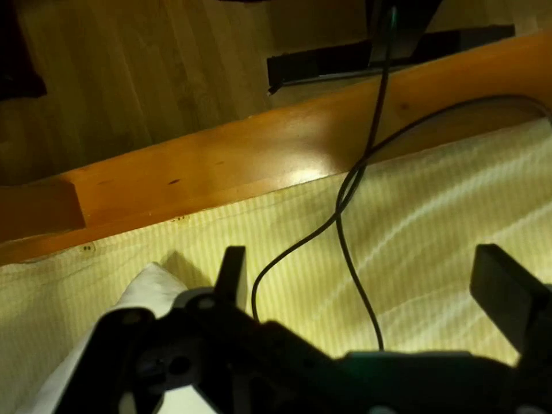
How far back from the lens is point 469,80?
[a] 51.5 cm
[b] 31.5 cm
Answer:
b
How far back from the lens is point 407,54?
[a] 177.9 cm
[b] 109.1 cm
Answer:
b
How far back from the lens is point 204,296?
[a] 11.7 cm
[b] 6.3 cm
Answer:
a
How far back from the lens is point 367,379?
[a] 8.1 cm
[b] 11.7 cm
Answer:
a
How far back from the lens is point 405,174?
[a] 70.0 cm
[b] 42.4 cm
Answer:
b
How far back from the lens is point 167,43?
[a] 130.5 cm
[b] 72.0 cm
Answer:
a
